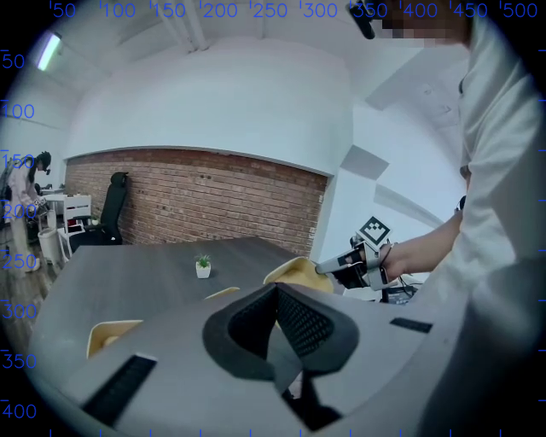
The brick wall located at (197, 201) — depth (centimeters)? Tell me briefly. Roughly 108.9 cm.
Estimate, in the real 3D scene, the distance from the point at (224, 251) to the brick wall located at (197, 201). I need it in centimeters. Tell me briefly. Estimated: 67.2 cm.
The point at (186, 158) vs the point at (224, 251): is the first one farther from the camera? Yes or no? Yes.
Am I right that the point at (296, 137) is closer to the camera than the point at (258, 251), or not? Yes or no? No.
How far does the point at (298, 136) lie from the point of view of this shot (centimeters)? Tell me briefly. Somewhere near 94.0 cm.
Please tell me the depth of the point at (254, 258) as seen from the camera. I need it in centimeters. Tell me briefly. 70.6 cm, roughly.
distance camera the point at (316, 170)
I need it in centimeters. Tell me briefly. Close to 100.6 cm.
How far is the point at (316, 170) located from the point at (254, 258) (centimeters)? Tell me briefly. They're about 83.8 cm apart.
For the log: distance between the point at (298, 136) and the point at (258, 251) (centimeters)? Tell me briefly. About 95.1 cm apart.
